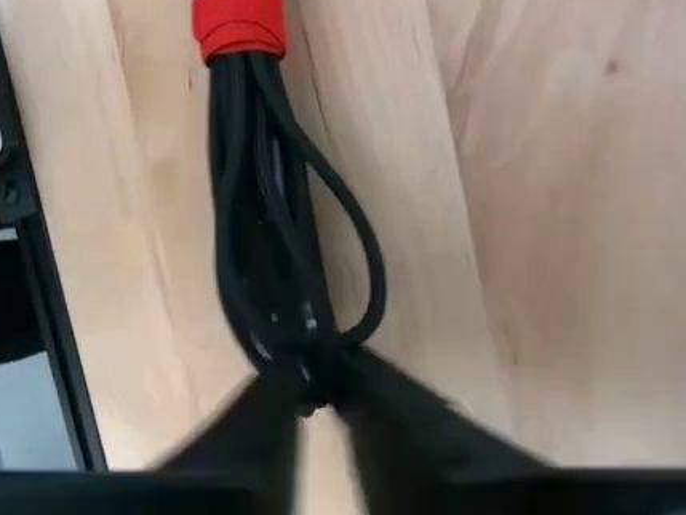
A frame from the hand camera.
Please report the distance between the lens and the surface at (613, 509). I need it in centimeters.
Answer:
3.8 centimeters, roughly.
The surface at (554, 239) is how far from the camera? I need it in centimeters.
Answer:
It's 11.2 centimeters away.
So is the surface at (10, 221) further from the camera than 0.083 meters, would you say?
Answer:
Yes.
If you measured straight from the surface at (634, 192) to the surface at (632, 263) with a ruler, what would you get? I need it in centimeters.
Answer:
Approximately 1.3 centimeters.
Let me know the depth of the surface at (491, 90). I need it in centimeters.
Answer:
Its depth is about 11.3 centimeters.
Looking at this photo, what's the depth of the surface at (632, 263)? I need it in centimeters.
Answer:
That's 10.8 centimeters.
